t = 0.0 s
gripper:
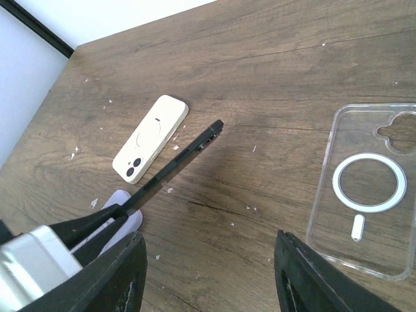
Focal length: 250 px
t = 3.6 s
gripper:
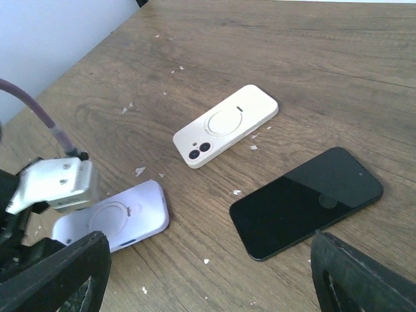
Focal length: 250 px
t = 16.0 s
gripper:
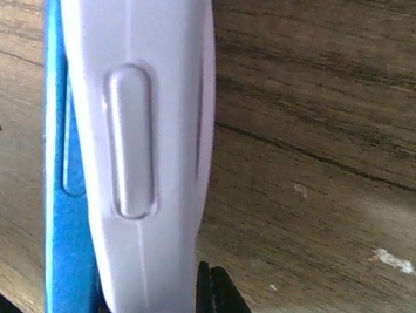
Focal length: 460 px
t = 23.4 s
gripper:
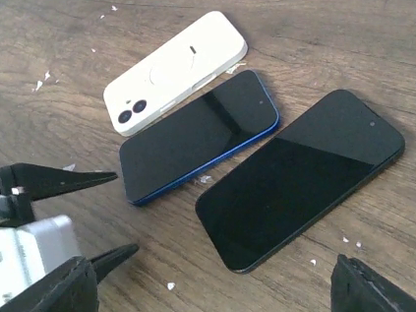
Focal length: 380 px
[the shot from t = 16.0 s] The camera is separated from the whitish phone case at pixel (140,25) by 4 centimetres.
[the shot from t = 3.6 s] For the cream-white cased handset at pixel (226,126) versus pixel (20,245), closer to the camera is pixel (20,245).
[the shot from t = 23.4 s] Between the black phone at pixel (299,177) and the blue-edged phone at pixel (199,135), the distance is 10 centimetres.
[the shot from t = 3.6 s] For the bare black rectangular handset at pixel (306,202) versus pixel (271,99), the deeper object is pixel (271,99).
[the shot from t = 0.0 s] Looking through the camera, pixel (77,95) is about 66 centimetres away.
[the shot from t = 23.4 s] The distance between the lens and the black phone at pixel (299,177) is 27 centimetres.
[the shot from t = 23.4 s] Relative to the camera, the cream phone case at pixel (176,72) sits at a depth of 37 centimetres.
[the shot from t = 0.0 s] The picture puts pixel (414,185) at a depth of 21 centimetres.
